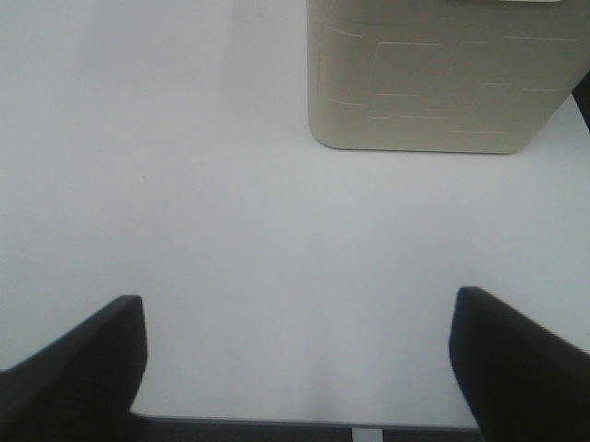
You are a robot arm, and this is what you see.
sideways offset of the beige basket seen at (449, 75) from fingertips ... right: 118mm
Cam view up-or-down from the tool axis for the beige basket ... up
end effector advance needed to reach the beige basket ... 249mm
